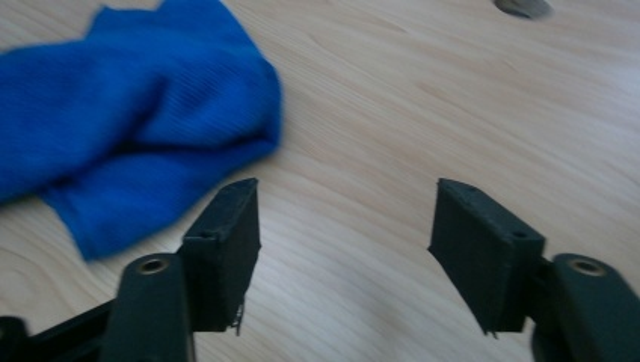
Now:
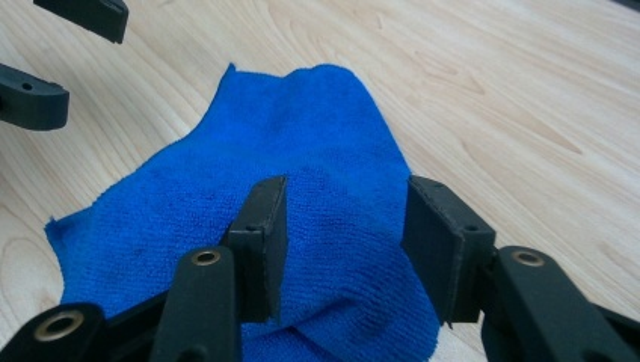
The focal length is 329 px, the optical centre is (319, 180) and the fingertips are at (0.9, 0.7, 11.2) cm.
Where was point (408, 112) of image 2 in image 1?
[264, 22]
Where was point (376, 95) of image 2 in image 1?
[237, 14]
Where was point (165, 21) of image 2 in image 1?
out of view
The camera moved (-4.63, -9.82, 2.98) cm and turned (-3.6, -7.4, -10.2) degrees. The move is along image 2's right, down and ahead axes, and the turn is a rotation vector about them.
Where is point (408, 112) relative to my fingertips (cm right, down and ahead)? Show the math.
Same point in image 1: (264, 22)
Lens distortion: small
Without the rotation = (264, 22) rotated by (3.6, 7.4, 10.2) degrees = (337, -7)
Disparity in y = -7 - 112 = -119 px
Pixels from centre = -7 - 180 = -187 px
Depth = (focal length * move down - pixels from centre * move ahead) / disparity = (329 * (-9.82) - (-187) * 2.98) / (-119) = (-3230.78 - (-557.26)) / (-119) = -2673.52 / (-119) = 22.5 cm
Right of the camera = (x - centre x) * depth / focal length = (408 - 319) * 22.5 / 329 = 6.1 cm
Down from the camera = (y - centre y) * depth / focal length = (112 - 180) * 22.5 / 329 = -4.7 cm
From the fingertips = (right, down, depth) - fingertips = (6.1, -4.7, 22.5) - (0.9, 0.7, 11.2) = (5.2, -5.4, 11.3) cm
Between the fingers? no
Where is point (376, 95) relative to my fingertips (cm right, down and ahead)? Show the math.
Same point in image 1: (237, 14)
Lens distortion: small
Without the rotation = (237, 14) rotated by (3.6, 7.4, 10.2) degrees = (311, -18)
Disparity in y = -18 - 95 = -113 px
Pixels from centre = -18 - 180 = -198 px
Depth = (focal length * move down - pixels from centre * move ahead) / disparity = (329 * (-9.82) - (-198) * 2.98) / (-113) = (-3230.78 - (-590.04)) / (-113) = -2640.74 / (-113) = 23.4 cm
Right of the camera = (x - centre x) * depth / focal length = (376 - 319) * 23.4 / 329 = 4.1 cm
Down from the camera = (y - centre y) * depth / focal length = (95 - 180) * 23.4 / 329 = -6.0 cm
From the fingertips = (right, down, depth) - fingertips = (4.1, -6.0, 23.4) - (0.9, 0.7, 11.2) = (3.2, -6.7, 12.2) cm
Between the fingers? no
